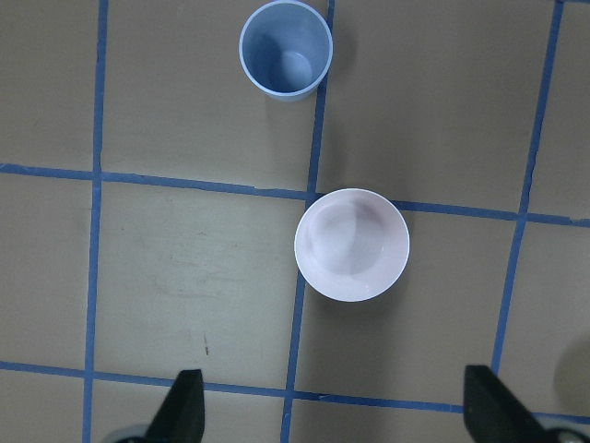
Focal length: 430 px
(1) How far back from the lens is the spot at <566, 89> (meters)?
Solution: 0.464 meters
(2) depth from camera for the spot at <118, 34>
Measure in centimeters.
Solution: 45.9 centimeters
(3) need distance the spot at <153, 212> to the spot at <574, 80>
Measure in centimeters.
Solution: 48.8 centimeters
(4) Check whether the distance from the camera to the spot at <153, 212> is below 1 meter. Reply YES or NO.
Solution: YES
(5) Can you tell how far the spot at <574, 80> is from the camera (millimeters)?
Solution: 462 millimeters
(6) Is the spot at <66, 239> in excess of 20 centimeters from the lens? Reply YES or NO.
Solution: YES
